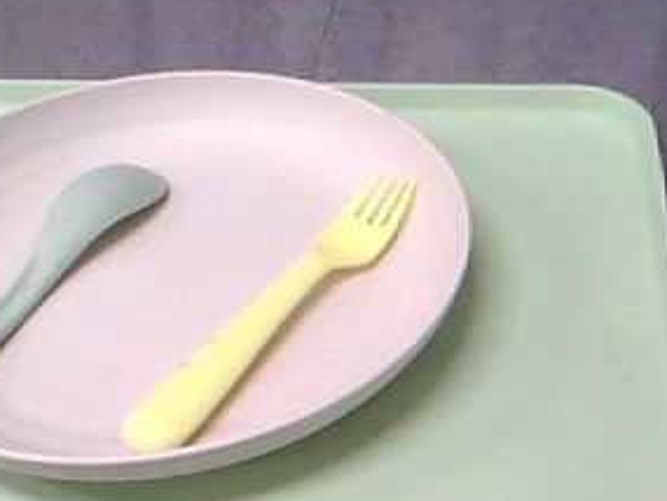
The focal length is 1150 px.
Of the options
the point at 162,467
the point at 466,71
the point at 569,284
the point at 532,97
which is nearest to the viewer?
the point at 162,467

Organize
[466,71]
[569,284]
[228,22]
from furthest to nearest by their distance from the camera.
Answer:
[228,22]
[466,71]
[569,284]

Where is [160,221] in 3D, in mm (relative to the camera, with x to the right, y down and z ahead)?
(-70, -12, 470)

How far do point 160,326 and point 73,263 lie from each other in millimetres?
52

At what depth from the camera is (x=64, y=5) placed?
2.100 feet

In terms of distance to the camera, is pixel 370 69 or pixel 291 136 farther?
pixel 370 69

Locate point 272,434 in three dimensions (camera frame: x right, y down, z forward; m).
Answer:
(-0.018, 0.054, 0.336)

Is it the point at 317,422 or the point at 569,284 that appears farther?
the point at 569,284

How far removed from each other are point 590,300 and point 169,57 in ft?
0.89

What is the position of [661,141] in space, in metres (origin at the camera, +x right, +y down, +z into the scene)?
(0.141, -0.047, 0.502)

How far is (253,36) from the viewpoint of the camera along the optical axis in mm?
601

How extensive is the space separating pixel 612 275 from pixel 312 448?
0.14 metres

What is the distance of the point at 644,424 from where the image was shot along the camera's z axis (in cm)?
36.6

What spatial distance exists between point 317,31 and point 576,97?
15.2 cm

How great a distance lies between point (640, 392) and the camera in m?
0.38

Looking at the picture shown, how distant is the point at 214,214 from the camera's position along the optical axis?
18.60 inches

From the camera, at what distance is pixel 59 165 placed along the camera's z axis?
19.39 inches

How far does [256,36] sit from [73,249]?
199 millimetres

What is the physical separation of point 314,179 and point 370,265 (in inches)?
2.49

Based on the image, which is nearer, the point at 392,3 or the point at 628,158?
the point at 628,158

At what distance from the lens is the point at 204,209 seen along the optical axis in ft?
1.56

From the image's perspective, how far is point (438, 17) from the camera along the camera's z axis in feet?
1.99

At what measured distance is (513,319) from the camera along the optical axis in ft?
1.35
